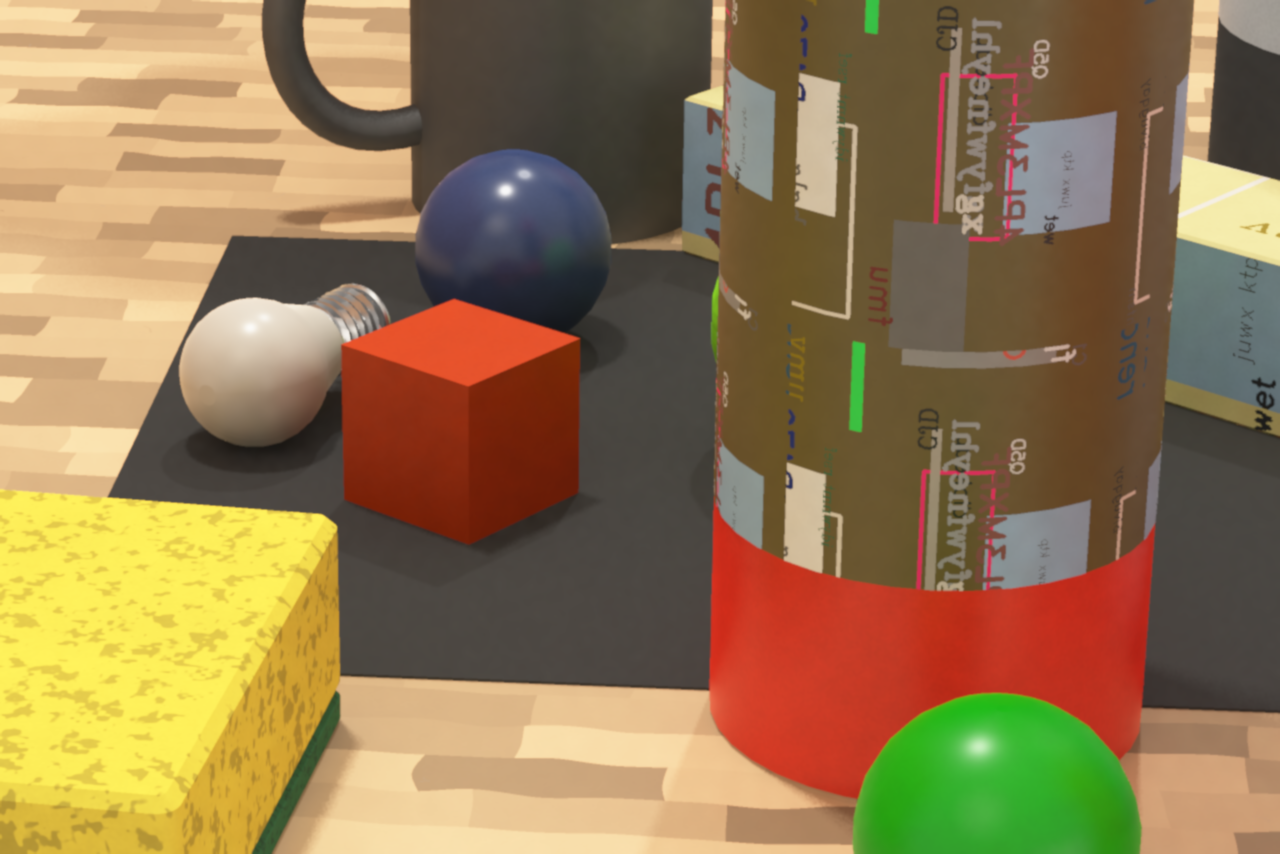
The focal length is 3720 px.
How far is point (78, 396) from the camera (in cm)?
78.3
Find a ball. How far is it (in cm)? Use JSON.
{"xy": [515, 239], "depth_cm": 78.5}
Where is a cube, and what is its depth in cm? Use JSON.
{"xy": [460, 420], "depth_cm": 70.7}
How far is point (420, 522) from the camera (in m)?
0.72
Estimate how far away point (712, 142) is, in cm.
85.1
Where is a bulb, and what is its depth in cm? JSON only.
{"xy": [271, 362], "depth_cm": 74.1}
